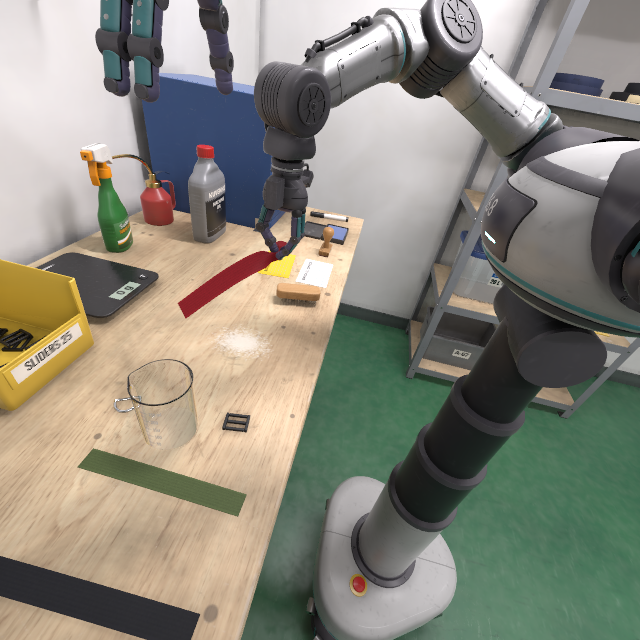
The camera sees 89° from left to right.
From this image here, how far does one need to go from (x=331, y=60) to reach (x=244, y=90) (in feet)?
2.09

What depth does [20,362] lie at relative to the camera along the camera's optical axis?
41.3cm

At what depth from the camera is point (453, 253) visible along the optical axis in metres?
1.87

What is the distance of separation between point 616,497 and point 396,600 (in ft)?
4.23

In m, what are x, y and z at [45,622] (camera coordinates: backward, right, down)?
(-0.281, -0.237, 0.261)

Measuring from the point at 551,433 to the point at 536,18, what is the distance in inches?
72.79

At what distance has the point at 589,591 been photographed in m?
1.15

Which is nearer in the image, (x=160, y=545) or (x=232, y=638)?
(x=232, y=638)

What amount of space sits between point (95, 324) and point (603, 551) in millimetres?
1879

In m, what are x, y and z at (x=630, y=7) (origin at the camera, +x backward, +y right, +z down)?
(-1.207, 1.152, -1.159)

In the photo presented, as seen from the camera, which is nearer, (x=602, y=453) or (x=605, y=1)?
(x=605, y=1)

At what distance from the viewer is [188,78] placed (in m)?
0.88

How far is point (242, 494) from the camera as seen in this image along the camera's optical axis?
38.6 cm

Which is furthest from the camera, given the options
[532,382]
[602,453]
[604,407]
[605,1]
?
[604,407]

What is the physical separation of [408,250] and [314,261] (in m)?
1.19

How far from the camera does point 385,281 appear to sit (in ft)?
6.75

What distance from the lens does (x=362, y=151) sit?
65.47 inches

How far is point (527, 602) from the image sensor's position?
1.10 meters

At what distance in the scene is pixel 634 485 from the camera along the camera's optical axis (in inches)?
59.96

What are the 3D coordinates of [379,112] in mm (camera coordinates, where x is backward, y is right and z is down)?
(-1553, 284, -990)

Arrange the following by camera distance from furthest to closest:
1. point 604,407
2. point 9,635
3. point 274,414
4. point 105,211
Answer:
1. point 604,407
2. point 105,211
3. point 274,414
4. point 9,635

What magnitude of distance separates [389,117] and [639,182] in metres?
1.57
